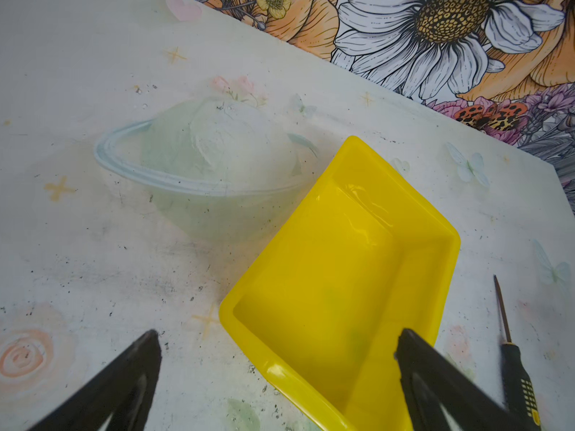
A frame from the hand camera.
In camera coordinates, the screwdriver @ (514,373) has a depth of 12.9 inches.
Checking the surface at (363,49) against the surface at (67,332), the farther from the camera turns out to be the surface at (363,49).
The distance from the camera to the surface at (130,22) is 12.4 inches.
